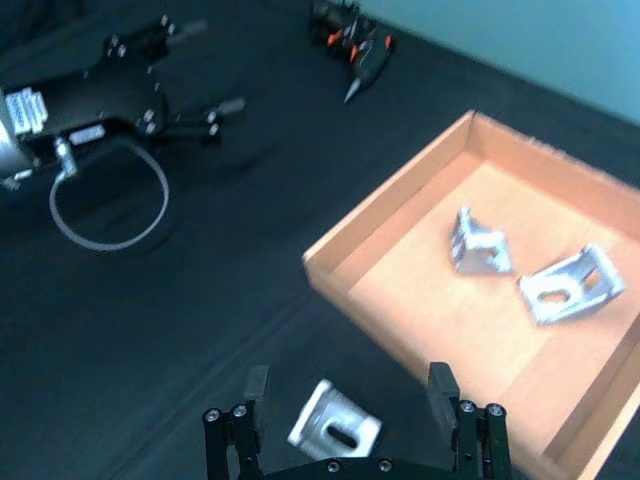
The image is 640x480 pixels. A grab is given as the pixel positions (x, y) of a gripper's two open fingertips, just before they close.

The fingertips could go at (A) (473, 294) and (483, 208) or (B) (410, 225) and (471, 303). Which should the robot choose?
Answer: A

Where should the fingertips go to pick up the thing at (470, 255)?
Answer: [[444, 212], [501, 291]]

